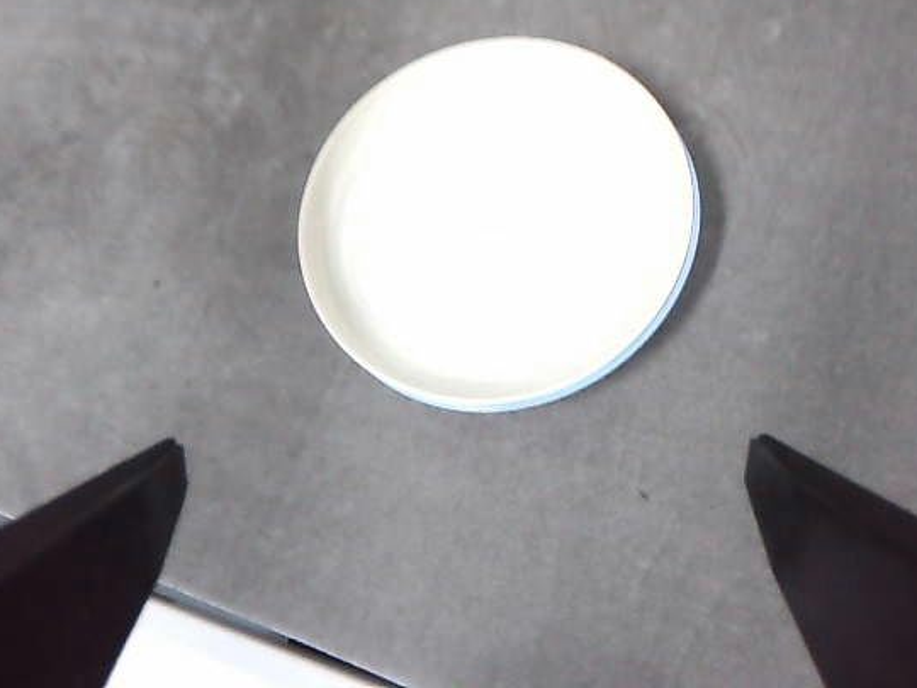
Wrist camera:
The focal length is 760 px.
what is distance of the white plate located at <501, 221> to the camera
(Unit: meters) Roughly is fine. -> around 0.42 meters
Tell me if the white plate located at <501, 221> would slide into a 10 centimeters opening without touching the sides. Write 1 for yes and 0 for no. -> 0
